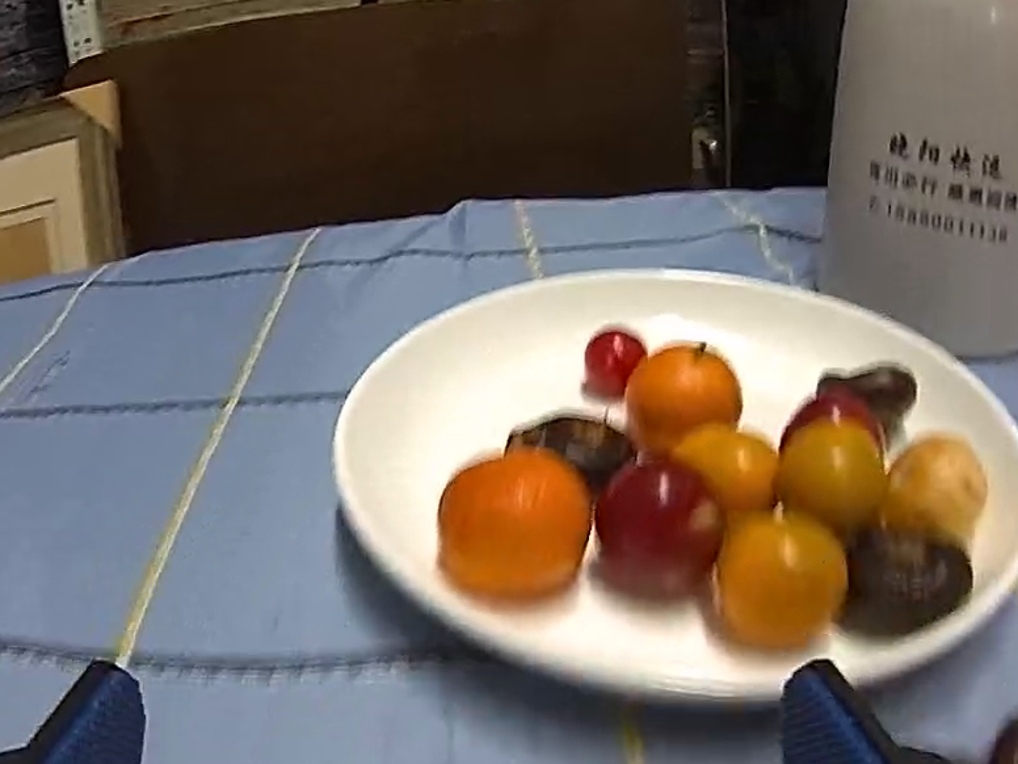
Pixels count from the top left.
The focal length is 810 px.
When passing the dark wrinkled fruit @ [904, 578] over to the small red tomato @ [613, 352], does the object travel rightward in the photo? no
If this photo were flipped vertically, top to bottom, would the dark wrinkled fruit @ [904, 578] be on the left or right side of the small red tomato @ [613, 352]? right
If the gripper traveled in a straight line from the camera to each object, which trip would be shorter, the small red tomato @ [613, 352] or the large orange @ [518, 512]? the large orange
